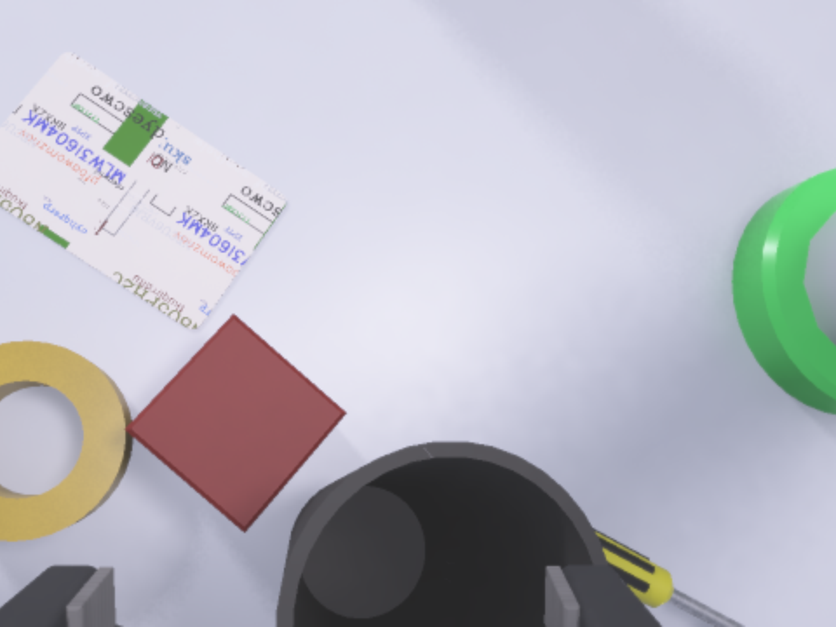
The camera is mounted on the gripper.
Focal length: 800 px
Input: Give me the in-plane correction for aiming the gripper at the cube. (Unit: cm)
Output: left: 3.0; up: 1.0
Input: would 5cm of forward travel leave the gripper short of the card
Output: Yes
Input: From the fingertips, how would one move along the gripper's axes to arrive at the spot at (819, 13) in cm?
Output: right: 18.2; up: 14.6; forward: 20.4
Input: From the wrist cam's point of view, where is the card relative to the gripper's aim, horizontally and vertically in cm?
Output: left: 7.4; up: 7.3
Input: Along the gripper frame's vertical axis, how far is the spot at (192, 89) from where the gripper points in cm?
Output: up: 10.6
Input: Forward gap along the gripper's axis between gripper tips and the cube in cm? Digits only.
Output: 7.7
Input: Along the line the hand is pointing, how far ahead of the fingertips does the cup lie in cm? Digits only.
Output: 10.6
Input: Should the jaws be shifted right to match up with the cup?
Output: Yes
